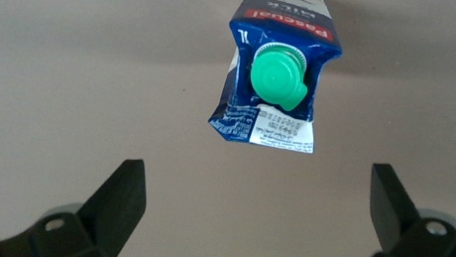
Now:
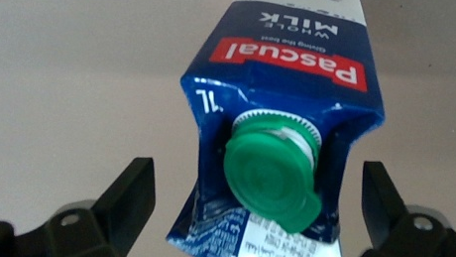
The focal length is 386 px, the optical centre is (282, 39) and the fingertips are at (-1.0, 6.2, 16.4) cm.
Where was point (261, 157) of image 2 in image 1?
[274, 64]
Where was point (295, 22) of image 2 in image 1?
[289, 8]
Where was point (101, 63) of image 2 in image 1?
[117, 49]
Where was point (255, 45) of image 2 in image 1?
[268, 13]
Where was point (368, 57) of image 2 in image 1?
[333, 29]
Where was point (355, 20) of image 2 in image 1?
[324, 14]
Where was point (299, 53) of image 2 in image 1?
[294, 19]
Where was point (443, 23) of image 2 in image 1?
[384, 37]
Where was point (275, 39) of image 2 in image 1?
[279, 12]
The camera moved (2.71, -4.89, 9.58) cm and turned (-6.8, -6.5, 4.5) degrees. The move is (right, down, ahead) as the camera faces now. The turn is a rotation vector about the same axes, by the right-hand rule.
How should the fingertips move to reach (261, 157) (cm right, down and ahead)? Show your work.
Match in image 1: (274, 64)
Lens distortion: small
Without the rotation = (274, 64) rotated by (6.8, 6.5, -4.5) degrees = (318, 17)
Disparity in y = 17 − 157 = -140 px
Pixels from centre = 17 − 39 = -22 px
Depth = (focal length × move down − pixels from centre × move ahead) ÷ disparity = (386 × (-4.89) − (-22) × 9.58) ÷ (-140) = (-1887.54 − (-210.76)) ÷ (-140) = -1676.78 ÷ (-140) = 12.0 cm
Right of the camera = (x − centre x) × depth ÷ focal length = (261 − 282) × 12.0 ÷ 386 = -0.7 cm
Down from the camera = (y − centre y) × depth ÷ focal length = (157 − 39) × 12.0 ÷ 386 = 3.7 cm
From the fingertips = (right, down, depth) − fingertips = (-0.7, 3.7, 12.0) − (-1.0, 6.2, 16.4) = (0.3, -2.5, -4.4) cm
Between the fingers? no
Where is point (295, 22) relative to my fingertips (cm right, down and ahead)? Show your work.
Match in image 1: (289, 8)
Lens distortion: small
Without the rotation = (289, 8) rotated by (6.8, 6.5, -4.5) degrees = (329, -41)
Disparity in y = -41 − 22 = -63 px
Pixels from centre = -41 − 39 = -80 px
Depth = (focal length × move down − pixels from centre × move ahead) ÷ disparity = (386 × (-4.89) − (-80) × 9.58) ÷ (-63) = (-1887.54 − (-766.4)) ÷ (-63) = -1121.14 ÷ (-63) = 17.8 cm
Right of the camera = (x − centre x) × depth ÷ focal length = (295 − 282) × 17.8 ÷ 386 = 0.6 cm
Down from the camera = (y − centre y) × depth ÷ focal length = (22 − 39) × 17.8 ÷ 386 = -0.8 cm
From the fingertips = (right, down, depth) − fingertips = (0.6, -0.8, 17.8) − (-1.0, 6.2, 16.4) = (1.6, -7.0, 1.4) cm
Between the fingers? no
